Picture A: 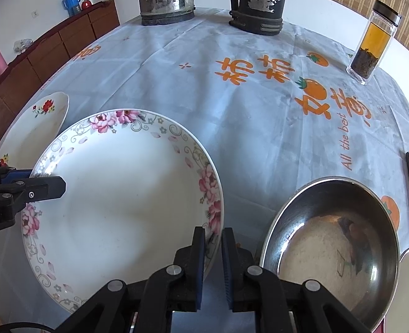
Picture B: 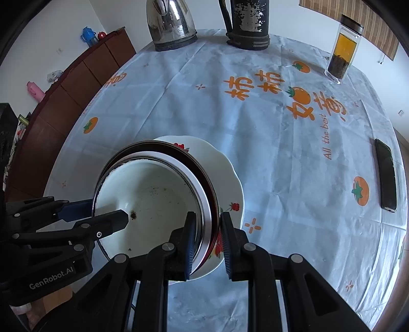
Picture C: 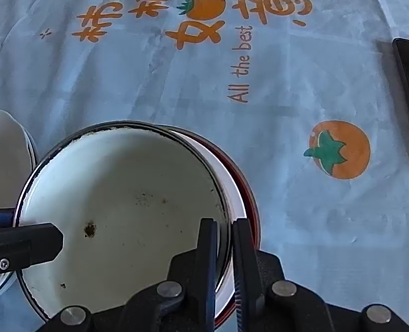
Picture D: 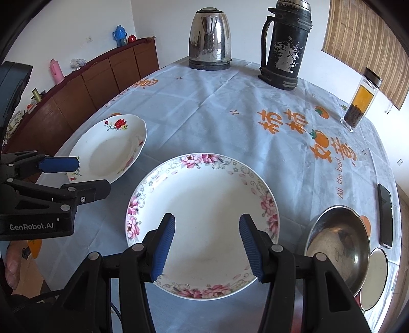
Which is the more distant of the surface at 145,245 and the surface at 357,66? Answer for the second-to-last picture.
I think the surface at 357,66.
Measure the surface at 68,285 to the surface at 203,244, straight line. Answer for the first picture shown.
~13.1 centimetres
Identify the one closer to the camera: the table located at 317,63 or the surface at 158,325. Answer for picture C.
That's the surface at 158,325.
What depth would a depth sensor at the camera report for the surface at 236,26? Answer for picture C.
The camera is 30.4 centimetres from the surface at 236,26.
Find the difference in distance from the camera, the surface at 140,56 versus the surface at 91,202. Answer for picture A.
Looks like 15.1 centimetres.
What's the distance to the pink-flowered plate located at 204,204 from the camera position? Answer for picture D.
The depth is 20.4 centimetres.
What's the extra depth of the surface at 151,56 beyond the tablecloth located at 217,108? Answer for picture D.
140.5 centimetres behind.
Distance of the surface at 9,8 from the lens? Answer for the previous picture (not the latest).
Estimated at 40.1 centimetres.
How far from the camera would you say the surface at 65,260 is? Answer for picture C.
15.7 centimetres from the camera.
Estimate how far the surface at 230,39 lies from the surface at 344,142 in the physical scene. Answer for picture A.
Estimated: 29.9 centimetres.
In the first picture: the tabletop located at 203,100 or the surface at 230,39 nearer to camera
The tabletop located at 203,100 is closer.
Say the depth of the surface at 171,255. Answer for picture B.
I'd say 7.3 centimetres.
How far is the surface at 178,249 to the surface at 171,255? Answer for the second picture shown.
Estimated: 0.7 centimetres.
